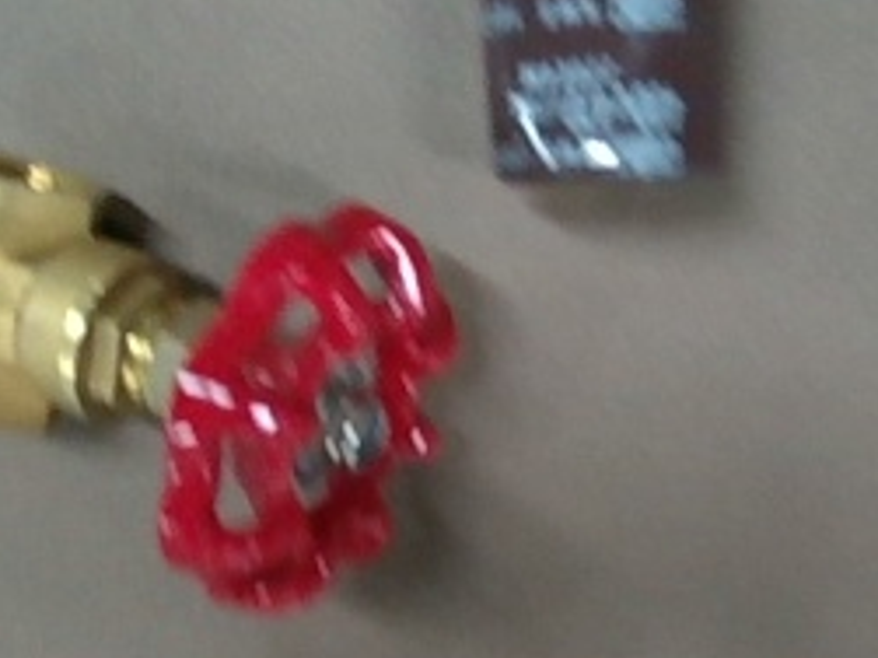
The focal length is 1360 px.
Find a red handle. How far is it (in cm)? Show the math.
Pixel: (295, 411)
Edges: (214, 592), (403, 229)
Size in pixels = sqrt((403 - 214)^2 + (592 - 229)^2) = 409 px
Real size: about 4.9 cm
Depth = focal length * real size / size in pixels = 1360 * 4.9 / 409 = 16.3 cm
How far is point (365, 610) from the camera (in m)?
0.20
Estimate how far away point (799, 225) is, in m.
0.18
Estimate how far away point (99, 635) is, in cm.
20.7
